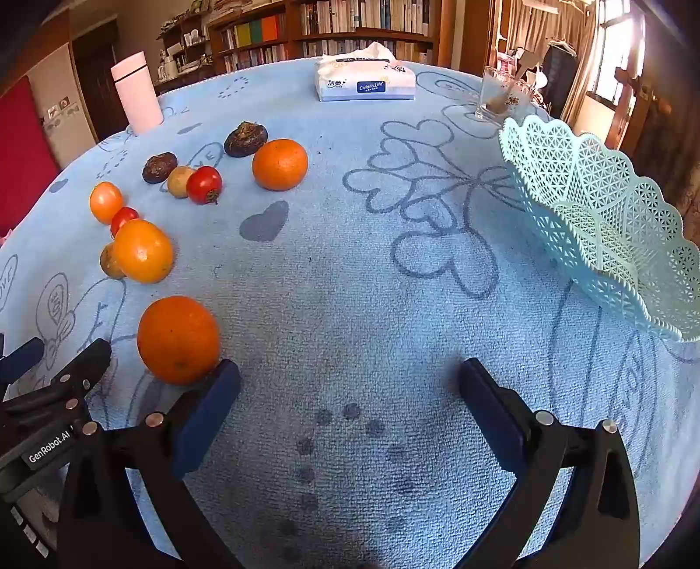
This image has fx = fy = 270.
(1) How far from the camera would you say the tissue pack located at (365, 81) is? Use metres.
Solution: 0.262
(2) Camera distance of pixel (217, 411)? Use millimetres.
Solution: 81
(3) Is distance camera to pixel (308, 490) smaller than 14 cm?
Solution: yes
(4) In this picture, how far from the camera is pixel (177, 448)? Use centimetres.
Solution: 5.2
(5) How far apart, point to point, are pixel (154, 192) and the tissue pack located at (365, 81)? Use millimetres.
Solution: 272
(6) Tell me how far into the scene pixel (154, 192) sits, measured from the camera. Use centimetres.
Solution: 19.3
